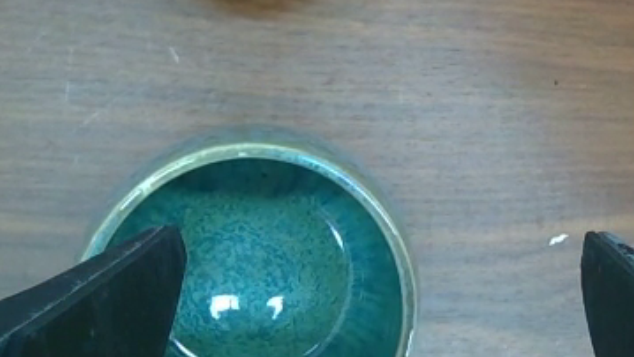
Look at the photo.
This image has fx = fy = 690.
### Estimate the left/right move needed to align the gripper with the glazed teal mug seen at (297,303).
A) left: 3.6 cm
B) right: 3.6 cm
A

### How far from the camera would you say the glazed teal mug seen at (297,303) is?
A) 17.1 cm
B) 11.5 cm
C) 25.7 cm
C

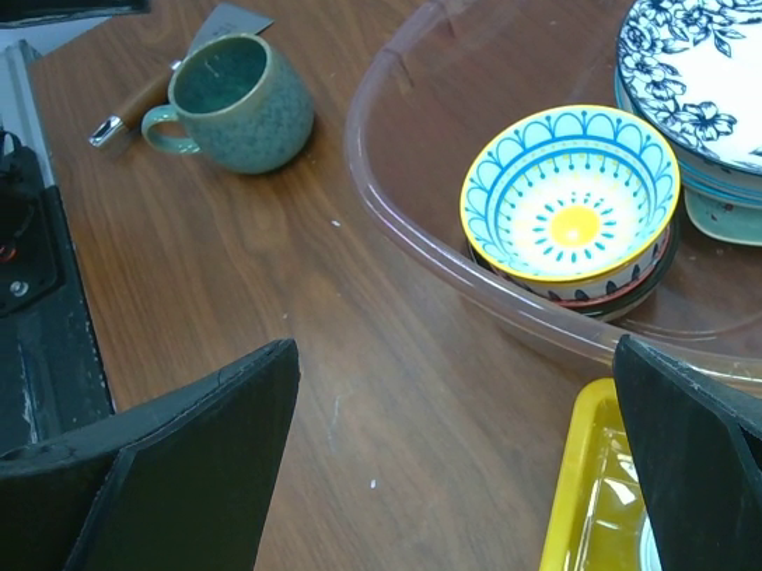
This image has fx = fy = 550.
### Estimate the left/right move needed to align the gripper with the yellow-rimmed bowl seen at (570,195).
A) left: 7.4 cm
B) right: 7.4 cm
B

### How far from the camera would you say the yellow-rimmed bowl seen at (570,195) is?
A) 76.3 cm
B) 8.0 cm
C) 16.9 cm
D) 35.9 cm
D

